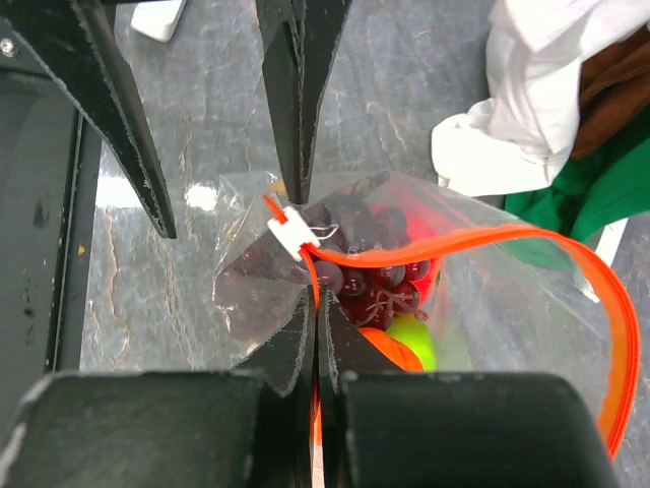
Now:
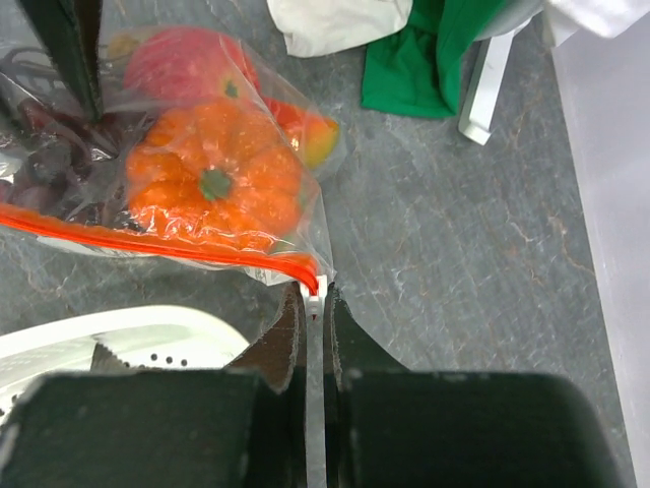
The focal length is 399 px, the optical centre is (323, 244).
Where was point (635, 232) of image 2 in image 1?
out of view
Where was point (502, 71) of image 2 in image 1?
[621, 234]
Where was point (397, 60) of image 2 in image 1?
[532, 213]
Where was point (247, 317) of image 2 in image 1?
hidden
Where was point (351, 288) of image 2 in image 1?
hidden
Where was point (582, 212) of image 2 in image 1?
out of view
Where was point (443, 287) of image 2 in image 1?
hidden
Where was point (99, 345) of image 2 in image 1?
hidden
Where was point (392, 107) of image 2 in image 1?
[520, 254]
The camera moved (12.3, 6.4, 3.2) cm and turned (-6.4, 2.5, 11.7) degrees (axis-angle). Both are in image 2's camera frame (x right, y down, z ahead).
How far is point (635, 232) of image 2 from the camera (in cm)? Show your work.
Same point in image 1: out of view, so can't triangulate
Depth ≈ 48.8 cm
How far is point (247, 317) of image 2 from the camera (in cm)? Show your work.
Same point in image 1: hidden, so can't triangulate
Depth ≈ 35.8 cm
